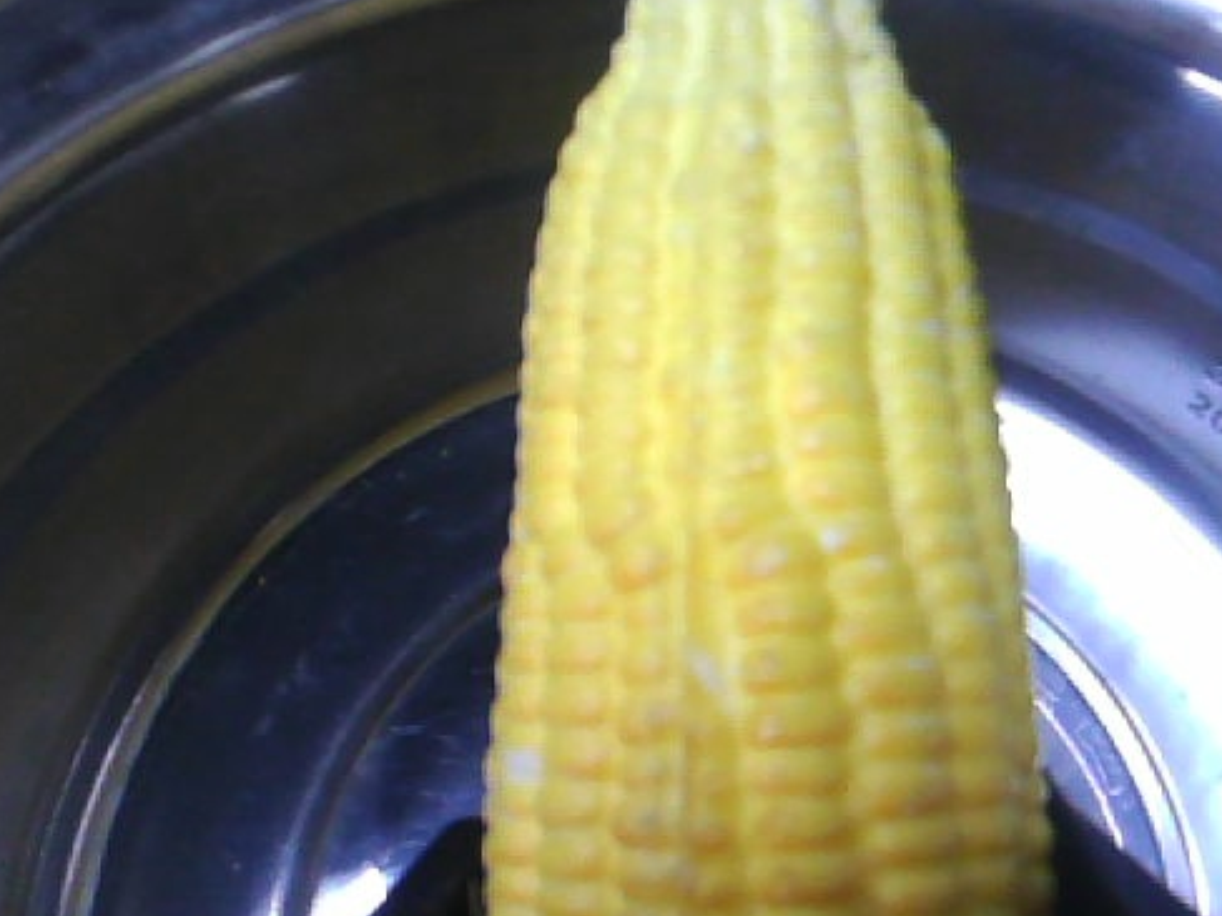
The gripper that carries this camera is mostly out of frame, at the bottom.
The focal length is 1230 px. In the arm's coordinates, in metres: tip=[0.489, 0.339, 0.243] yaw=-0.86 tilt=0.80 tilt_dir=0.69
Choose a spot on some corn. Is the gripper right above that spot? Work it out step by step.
Corn: pixel (761, 671)
Going straight down, the gripper lands at: (771, 904)
Offset right in the picture ≈ -0.001 m
Offset up in the picture ≈ 0.009 m
Picture right, in the arm's axes = (cos(yaw), sin(yaw)) = (cos(-0.86), sin(-0.86)) = (0.652, -0.758)
Picture up, in the arm's axes = (-sin(yaw), cos(yaw)) = (0.758, 0.652)
Move = offset right × picture right + offset up × picture up = -0.001 × (0.652, -0.758) + 0.009 × (0.758, 0.652) = (0.006, 0.007) m
Goal = tip + move = (0.489, 0.339) + (0.006, 0.007) = (0.495, 0.346) m
Distance to move = √(0.006² + 0.007²) = 0.009 m
Lined up (within 0.02 m)? 0.009 < 0.02, so yes
